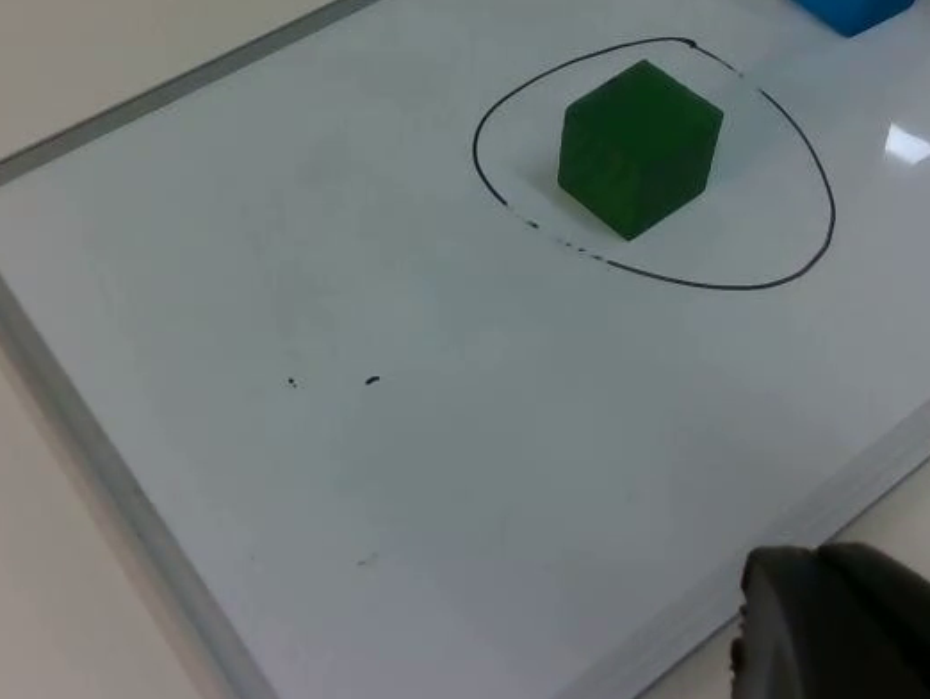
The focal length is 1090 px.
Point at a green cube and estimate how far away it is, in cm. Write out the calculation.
Position in the image: (638, 138)
Edge pixels: (588, 207), (684, 88)
Size in the image = √((684 − 588)² + (207 − 88)²) = 153 px
Physical size ≈ 6.7 cm
Depth = focal length × physical size ÷ size in the image = 1090 × 6.7 ÷ 153 = 47.7 cm
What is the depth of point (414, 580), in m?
0.410
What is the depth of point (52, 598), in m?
0.415
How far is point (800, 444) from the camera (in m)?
0.436
